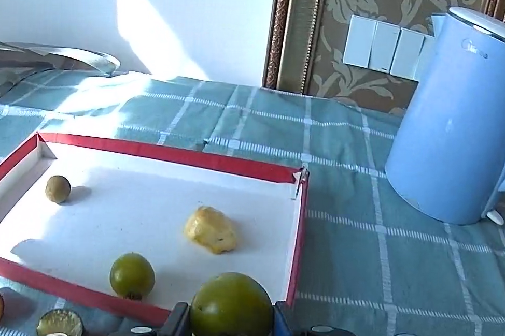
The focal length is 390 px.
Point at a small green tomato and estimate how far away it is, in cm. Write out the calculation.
Location: (131, 275)
Endpoints: (125, 298), (140, 254)
Size in pixels = √((140 - 125)² + (298 - 254)²) = 46 px
True size ≈ 3.5 cm
Depth = focal length · true size / size in pixels = 390 · 3.5 / 46 = 29.7 cm
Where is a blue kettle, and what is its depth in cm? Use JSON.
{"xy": [467, 122], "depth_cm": 34.4}
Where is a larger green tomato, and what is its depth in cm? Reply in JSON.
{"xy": [232, 308], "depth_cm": 13.0}
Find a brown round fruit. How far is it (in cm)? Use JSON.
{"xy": [58, 188], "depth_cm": 35.7}
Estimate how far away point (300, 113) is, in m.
0.560
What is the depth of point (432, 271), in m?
0.347
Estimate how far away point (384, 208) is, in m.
0.415
